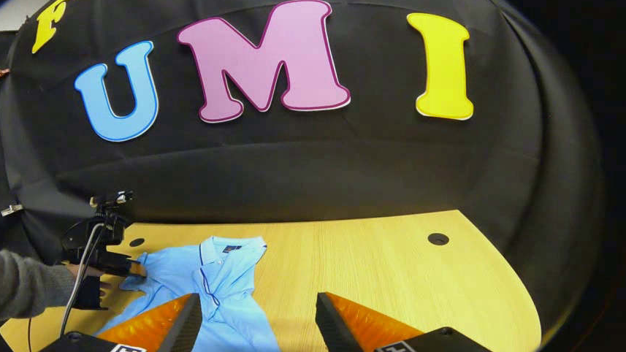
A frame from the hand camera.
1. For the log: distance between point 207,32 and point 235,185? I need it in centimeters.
~42.7cm
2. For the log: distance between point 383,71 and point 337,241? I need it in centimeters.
~43.3cm
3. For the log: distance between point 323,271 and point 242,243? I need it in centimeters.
~22.9cm
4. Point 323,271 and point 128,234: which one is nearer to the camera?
Point 323,271
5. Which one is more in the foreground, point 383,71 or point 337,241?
Point 383,71
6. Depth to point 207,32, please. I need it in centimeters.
~37.4cm
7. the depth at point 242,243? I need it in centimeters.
~53.6cm
